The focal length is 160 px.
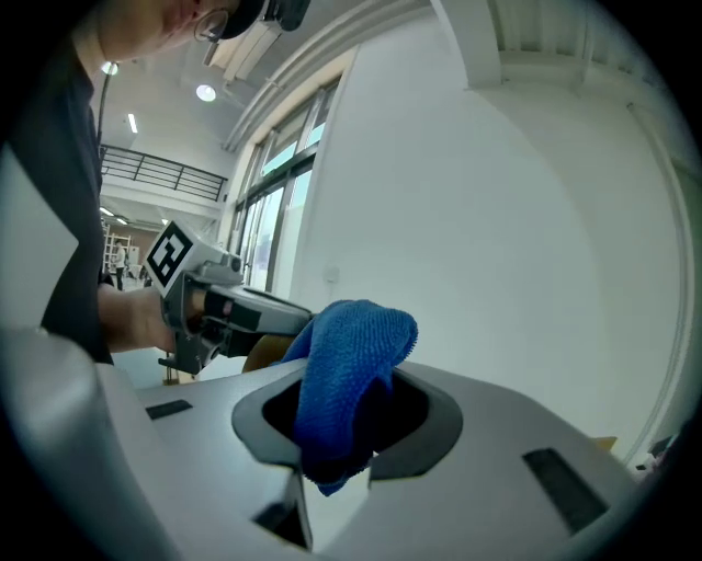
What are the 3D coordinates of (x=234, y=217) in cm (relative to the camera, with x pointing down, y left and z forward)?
(-142.6, 280.9, 337.7)

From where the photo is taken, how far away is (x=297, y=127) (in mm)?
2257

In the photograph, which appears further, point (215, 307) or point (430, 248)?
point (430, 248)

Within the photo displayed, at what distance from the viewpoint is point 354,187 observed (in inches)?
34.95

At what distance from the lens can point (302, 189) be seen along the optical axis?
182.1 cm

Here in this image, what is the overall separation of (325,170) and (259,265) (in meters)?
1.688

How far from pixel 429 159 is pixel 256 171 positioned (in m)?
3.867

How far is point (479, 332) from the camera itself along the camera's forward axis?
0.492 m

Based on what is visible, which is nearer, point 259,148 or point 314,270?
point 314,270

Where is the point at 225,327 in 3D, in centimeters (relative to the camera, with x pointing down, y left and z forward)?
(5.7, 14.3, 15.7)

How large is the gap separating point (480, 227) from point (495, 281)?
0.672ft

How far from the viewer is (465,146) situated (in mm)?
536

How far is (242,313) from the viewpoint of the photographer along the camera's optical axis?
0.450 feet

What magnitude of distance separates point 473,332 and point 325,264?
0.805 meters

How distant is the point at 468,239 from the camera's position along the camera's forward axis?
541mm

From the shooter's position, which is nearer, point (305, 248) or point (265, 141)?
point (305, 248)

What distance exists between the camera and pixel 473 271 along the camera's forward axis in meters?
0.527

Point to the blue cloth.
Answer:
[352, 352]
